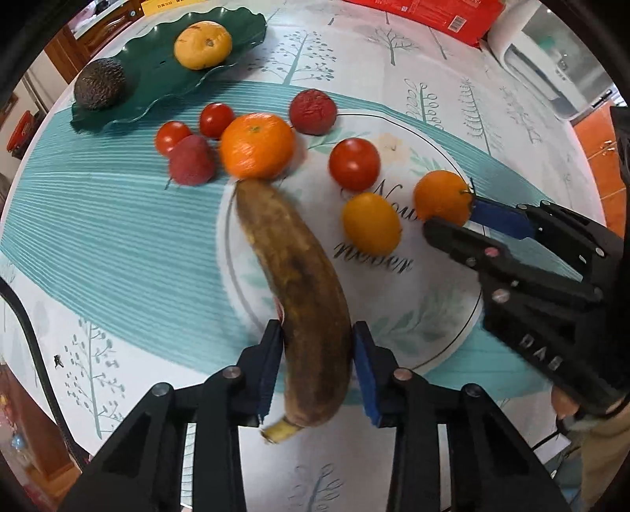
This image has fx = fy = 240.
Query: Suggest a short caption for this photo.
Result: Robot grippers over a fruit-covered table
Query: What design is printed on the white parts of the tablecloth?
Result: It has simple blue-green drawings of trees or leafy branches.
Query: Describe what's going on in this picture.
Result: Black robot grippers reach over a table with a patterned cloth, where a browned banana, small tomatoes, citrus and other fruit are laid out near a green dish.
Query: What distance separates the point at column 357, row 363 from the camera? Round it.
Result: 10 centimeters
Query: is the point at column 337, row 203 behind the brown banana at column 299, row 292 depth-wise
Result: Yes
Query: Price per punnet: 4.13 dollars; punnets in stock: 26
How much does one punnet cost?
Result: One punnet costs 4.13 dollars.
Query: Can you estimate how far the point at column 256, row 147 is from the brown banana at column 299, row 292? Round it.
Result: 8 centimeters
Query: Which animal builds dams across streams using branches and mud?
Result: Beavers build dams from branches and mud.
